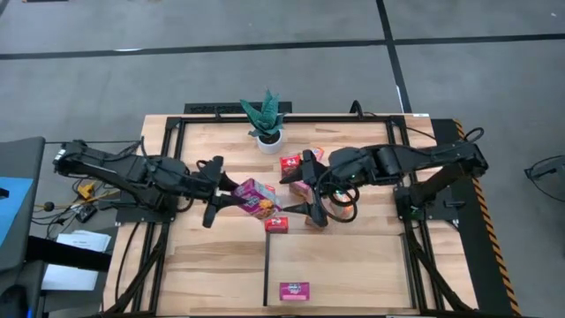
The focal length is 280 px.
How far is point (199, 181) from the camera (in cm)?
65.5
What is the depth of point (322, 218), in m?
0.588
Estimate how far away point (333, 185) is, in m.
0.607
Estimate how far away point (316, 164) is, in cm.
60.3
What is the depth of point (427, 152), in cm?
60.7
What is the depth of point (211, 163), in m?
0.648
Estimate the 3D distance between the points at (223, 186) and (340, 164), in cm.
33.0
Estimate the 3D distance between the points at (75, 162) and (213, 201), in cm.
34.6
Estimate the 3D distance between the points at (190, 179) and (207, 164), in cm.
5.8
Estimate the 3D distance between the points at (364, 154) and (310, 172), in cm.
11.5
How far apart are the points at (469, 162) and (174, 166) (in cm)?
64.7
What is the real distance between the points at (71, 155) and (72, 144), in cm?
2.9
